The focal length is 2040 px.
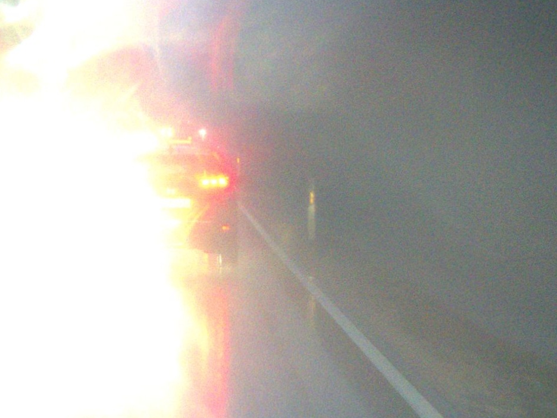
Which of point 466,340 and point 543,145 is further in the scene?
point 543,145

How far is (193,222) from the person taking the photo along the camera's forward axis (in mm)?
24962

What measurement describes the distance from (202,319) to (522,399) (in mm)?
12113

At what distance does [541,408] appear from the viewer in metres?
12.3

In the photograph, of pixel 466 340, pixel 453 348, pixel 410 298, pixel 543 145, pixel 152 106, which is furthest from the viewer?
pixel 543 145

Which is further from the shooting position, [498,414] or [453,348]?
[453,348]

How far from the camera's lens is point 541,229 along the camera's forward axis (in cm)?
4247

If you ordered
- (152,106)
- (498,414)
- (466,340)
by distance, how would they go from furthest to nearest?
(152,106), (466,340), (498,414)

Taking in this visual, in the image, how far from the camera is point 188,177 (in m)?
25.0

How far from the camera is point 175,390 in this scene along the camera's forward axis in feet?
81.8

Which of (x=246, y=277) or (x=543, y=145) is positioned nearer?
(x=246, y=277)

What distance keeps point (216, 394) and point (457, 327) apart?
6710 mm

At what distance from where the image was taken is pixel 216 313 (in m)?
25.0

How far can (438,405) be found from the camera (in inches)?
494

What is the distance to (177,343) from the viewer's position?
25028 mm

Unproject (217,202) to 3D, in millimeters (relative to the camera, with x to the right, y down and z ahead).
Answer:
(-753, -85, 25052)

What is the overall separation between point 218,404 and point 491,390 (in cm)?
1163

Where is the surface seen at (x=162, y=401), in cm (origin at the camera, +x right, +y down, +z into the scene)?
(-142, 233, 2496)

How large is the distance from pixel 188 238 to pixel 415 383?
1119 centimetres

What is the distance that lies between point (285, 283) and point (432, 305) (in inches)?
154

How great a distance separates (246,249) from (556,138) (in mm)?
31348

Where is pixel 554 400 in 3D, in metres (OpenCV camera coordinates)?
(1.72, 1.18, 12.81)

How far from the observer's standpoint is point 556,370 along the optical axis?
49.1 ft
